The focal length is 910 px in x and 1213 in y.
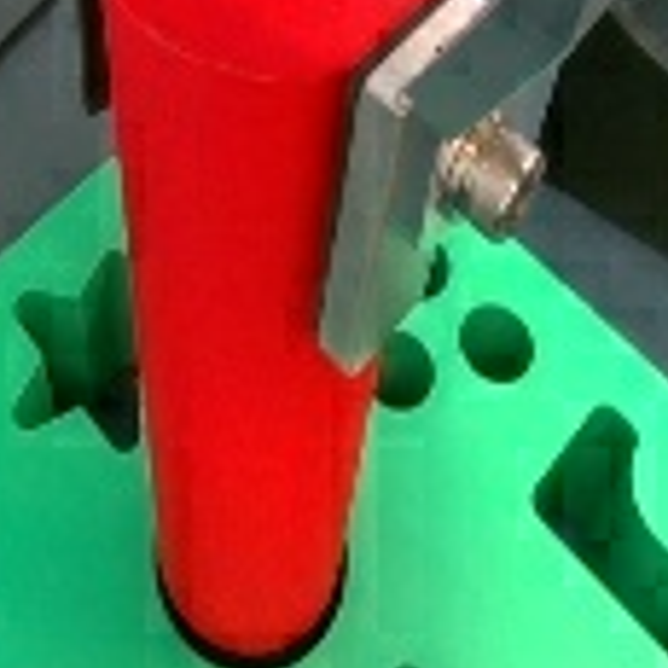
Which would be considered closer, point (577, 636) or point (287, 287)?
point (287, 287)

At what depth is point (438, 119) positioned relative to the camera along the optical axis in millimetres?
106

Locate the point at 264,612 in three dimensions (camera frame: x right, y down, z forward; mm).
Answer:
(-16, 48, 208)

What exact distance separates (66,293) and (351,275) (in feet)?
0.571

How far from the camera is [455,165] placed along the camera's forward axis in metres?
0.110

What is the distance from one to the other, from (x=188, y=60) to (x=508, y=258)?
20.5 cm

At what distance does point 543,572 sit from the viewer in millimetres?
255

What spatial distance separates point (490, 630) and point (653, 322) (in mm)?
152

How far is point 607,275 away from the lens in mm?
370

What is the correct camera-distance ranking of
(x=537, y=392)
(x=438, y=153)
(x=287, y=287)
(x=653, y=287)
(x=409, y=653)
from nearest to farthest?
1. (x=438, y=153)
2. (x=287, y=287)
3. (x=409, y=653)
4. (x=537, y=392)
5. (x=653, y=287)

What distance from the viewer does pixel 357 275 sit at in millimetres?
127

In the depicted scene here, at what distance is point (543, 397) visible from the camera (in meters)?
0.280

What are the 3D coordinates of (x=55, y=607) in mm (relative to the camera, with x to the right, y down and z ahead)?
(-74, 55, 233)

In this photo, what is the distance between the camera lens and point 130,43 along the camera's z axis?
0.117 metres

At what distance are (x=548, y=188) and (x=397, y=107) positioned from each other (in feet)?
0.960

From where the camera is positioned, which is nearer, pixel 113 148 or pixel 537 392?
pixel 537 392

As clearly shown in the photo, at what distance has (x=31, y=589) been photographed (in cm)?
23.5

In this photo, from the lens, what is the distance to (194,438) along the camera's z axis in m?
0.165

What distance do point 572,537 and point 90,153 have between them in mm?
216

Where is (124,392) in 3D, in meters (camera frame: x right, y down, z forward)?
(-0.075, 0.016, 0.319)

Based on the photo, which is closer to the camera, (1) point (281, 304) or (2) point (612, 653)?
(1) point (281, 304)

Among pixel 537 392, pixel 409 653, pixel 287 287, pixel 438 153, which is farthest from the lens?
pixel 537 392

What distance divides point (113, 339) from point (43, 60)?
13.8 centimetres
